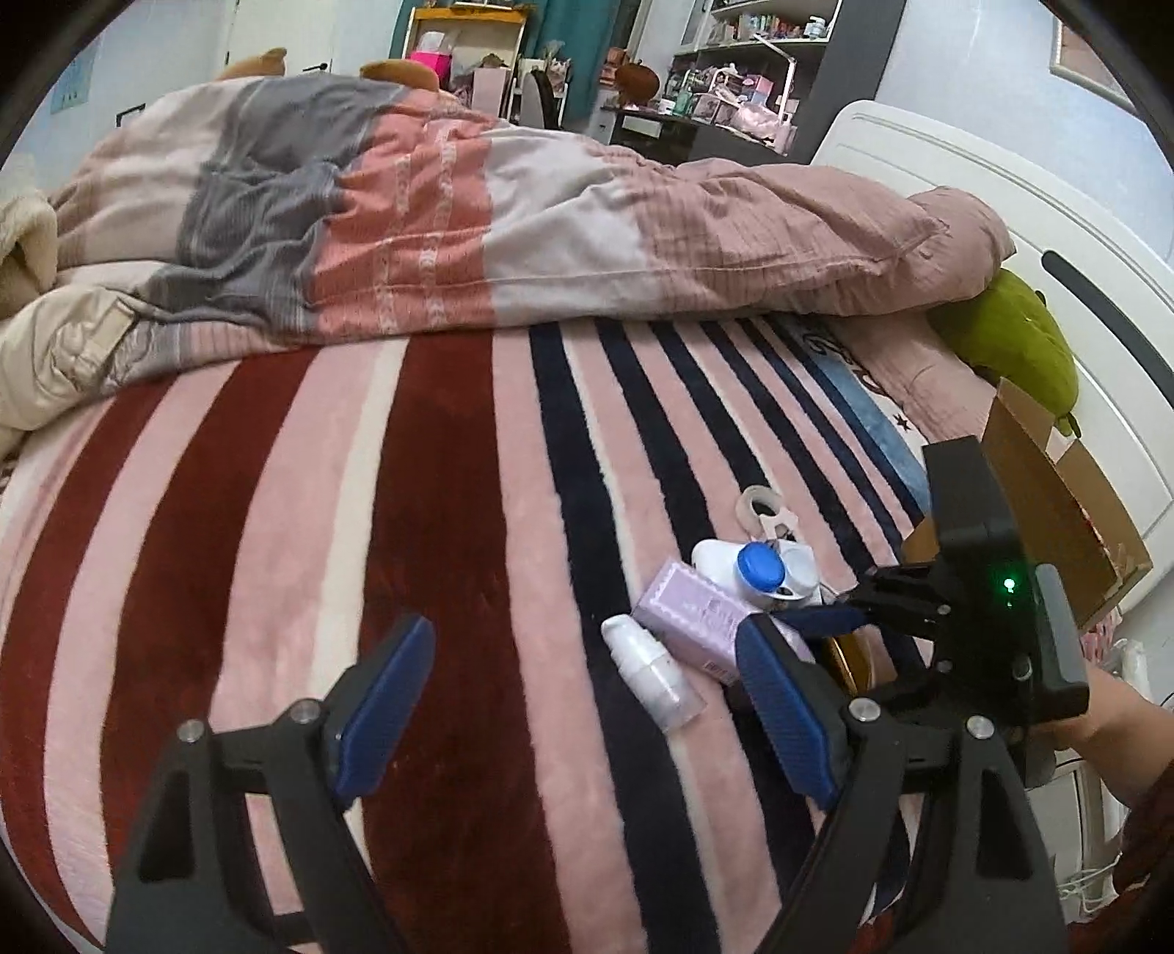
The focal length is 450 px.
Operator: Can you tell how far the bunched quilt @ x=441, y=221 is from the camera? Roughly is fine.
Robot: 32 centimetres.
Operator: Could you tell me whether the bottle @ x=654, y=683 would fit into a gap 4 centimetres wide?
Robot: Yes.
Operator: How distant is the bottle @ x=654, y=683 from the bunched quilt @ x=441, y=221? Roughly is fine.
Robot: 38 centimetres.
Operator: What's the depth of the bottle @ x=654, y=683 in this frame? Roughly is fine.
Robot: 19 centimetres.
